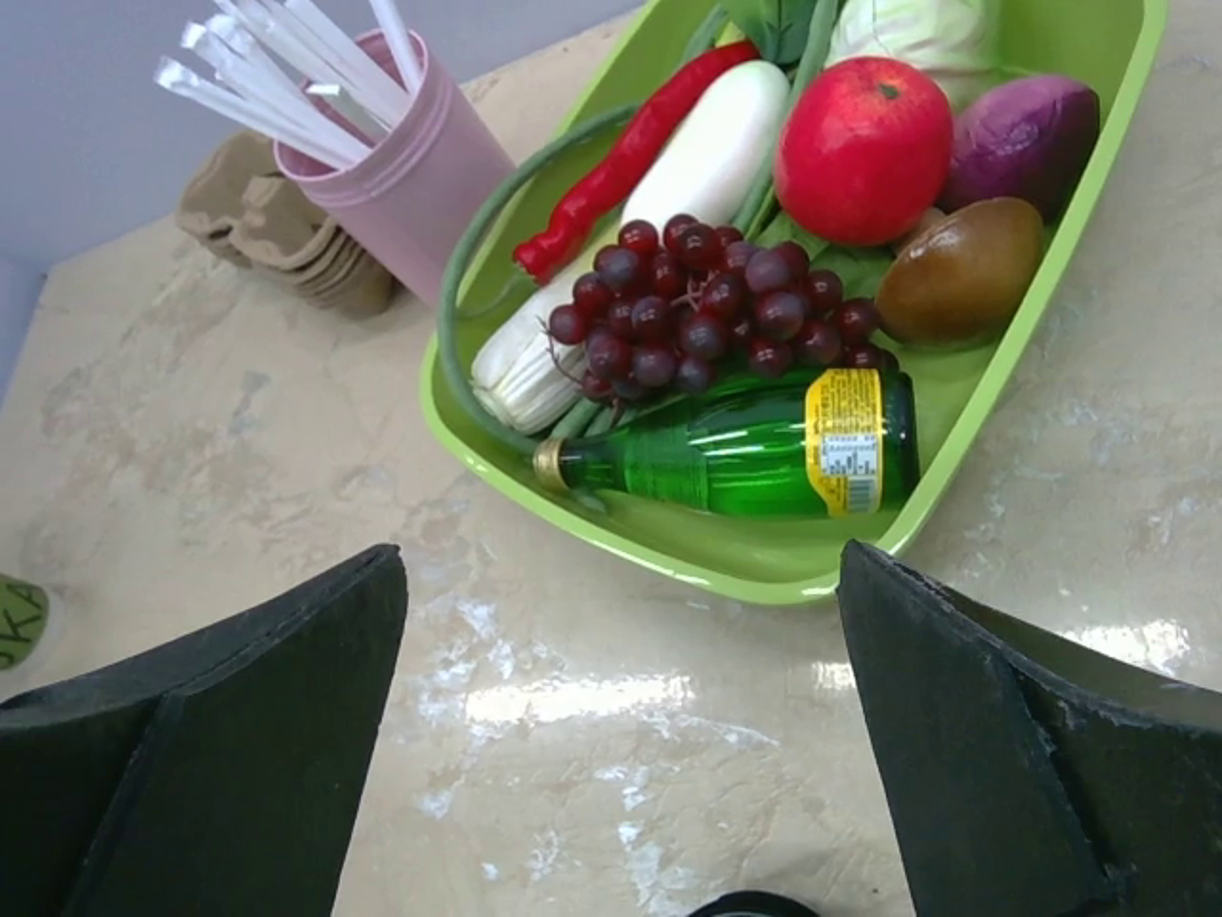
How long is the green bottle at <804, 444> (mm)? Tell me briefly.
I'd guess 185 mm.
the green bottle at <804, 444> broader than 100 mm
No.
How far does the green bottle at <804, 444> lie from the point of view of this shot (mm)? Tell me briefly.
I'd say 318 mm.
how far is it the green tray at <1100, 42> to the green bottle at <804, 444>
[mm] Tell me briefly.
It comes to 246 mm.
